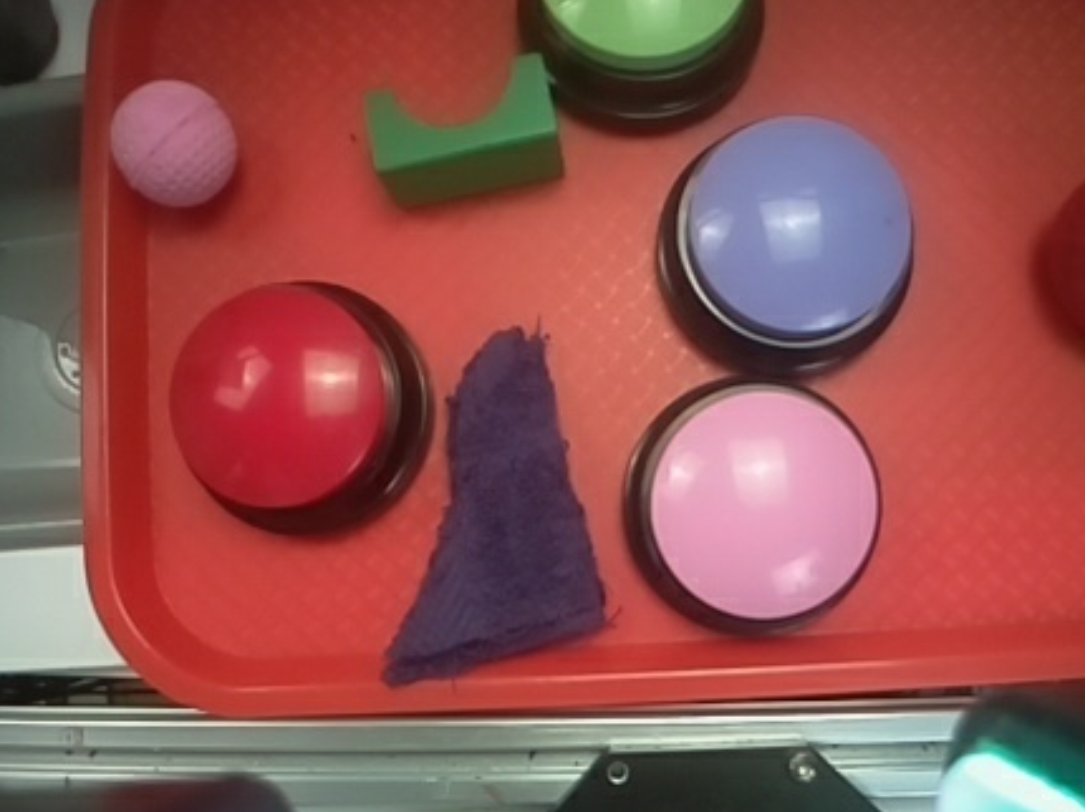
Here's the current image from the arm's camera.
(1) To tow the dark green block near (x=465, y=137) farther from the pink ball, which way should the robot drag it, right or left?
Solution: right
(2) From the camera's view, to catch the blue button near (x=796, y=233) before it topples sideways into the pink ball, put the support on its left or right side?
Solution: left
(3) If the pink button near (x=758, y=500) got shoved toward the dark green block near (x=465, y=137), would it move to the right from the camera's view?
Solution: no
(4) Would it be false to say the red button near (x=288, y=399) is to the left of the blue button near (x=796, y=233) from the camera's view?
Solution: no
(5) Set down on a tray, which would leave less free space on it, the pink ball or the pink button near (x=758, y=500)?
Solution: the pink button
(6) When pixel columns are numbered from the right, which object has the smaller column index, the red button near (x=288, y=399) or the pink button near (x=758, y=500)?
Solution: the pink button
